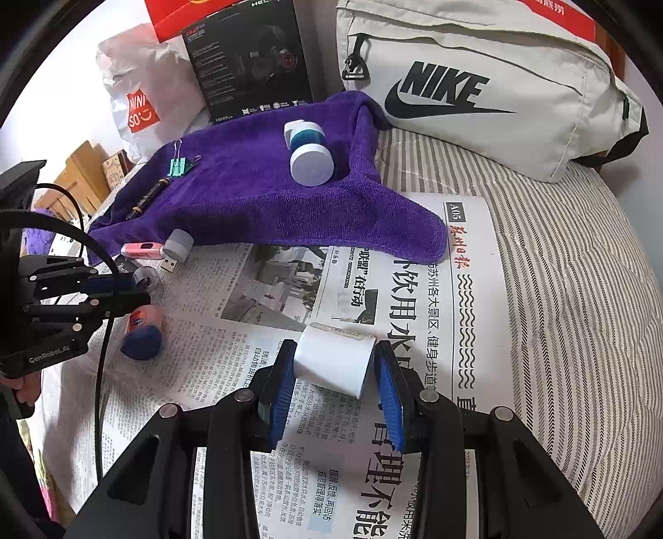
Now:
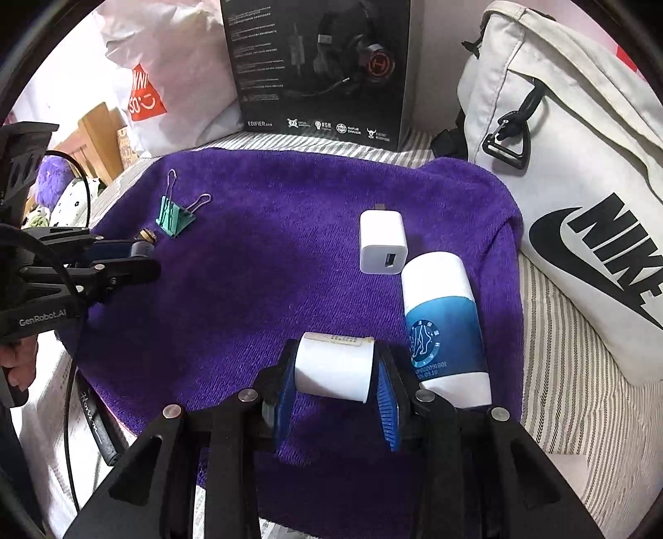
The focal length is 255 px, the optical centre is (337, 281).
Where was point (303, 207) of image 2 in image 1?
[257, 141]
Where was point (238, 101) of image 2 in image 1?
[207, 107]
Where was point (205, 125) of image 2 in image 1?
[186, 127]
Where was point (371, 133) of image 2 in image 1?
[295, 102]
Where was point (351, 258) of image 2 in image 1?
[284, 149]
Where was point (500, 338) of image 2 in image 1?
[357, 138]
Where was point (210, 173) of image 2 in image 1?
[199, 142]
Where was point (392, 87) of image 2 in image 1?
[299, 71]
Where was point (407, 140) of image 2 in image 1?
hidden
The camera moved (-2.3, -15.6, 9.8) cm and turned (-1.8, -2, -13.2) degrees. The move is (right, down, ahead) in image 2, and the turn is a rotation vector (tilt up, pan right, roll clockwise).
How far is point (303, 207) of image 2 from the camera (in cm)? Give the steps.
Match in image 1: (257, 141)
Lens distortion: too large to triangulate
Depth ≈ 18.7 cm
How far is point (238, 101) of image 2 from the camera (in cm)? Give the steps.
Match in image 1: (207, 107)
Lens distortion: too large to triangulate
Depth ≈ 25.2 cm
